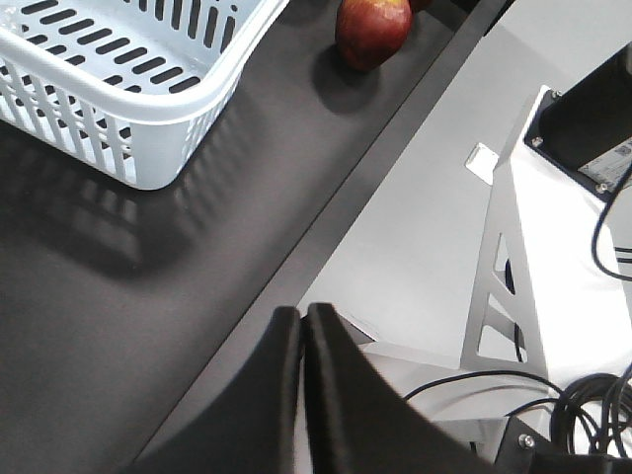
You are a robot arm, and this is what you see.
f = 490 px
distance camera to the surface at 300,108: 19.1 inches
depth at the surface at 157,195: 15.8 inches
straight-line distance the surface at 249,436 to the surface at 300,108: 17.4 inches
the apple @ 374,30 distance from lens: 18.4 inches
farther one between the surface at 367,118 and the surface at 135,399: the surface at 367,118
